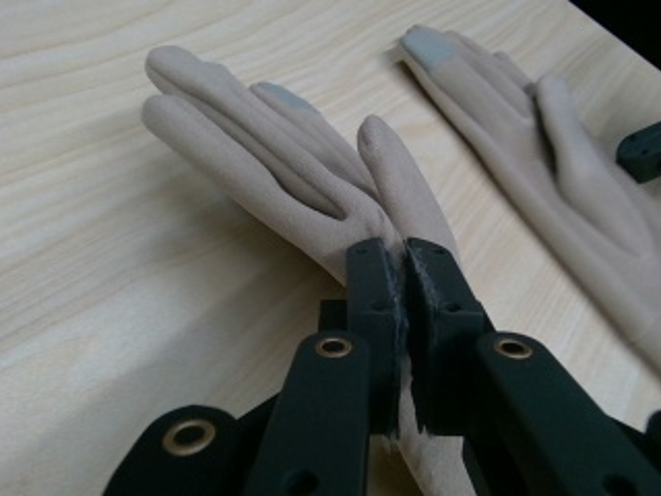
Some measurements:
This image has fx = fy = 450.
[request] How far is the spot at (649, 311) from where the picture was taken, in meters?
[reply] Estimated at 0.191 m.
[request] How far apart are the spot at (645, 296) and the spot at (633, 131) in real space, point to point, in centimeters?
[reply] About 15.1 cm apart.
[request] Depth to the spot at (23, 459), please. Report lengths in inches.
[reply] About 4.5 in from the camera.
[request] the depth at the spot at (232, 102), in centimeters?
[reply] Roughly 13.6 cm.
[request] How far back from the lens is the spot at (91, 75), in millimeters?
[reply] I'd say 179 mm.
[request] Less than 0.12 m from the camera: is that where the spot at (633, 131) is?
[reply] no
